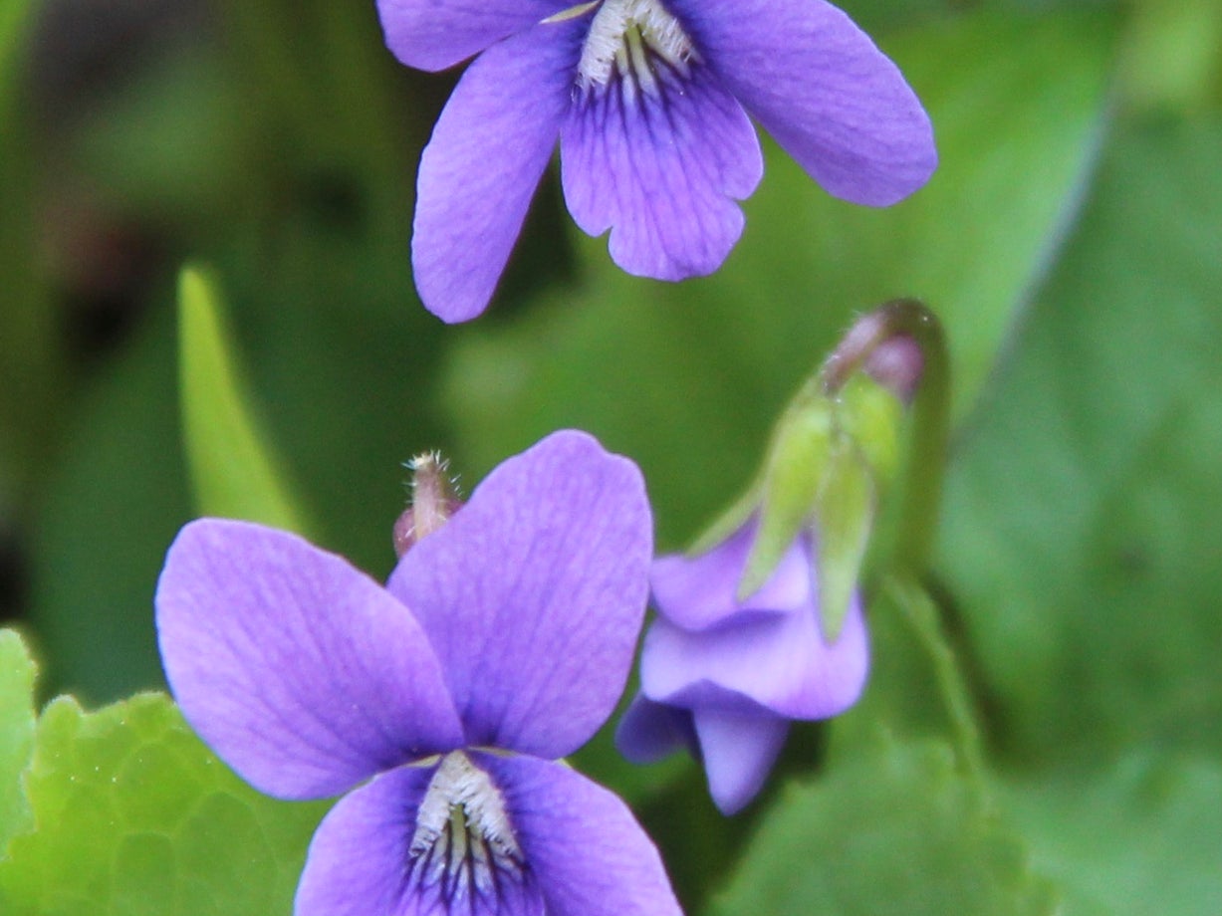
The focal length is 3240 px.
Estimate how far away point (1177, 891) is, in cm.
14.6
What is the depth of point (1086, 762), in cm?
15.7
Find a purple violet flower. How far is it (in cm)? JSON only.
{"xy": [440, 762], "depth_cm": 11.2}
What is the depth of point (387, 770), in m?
0.112
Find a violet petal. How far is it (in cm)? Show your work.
Location: (536, 595)
Edge pixels: (502, 747), (574, 432)
Size in pixels = √((574 - 502)² + (747 - 432)²) = 323 px
Real size ≈ 1.1 cm
Distance = focal length · real size / size in pixels = 3240 · 1.1 / 323 = 11.0 cm
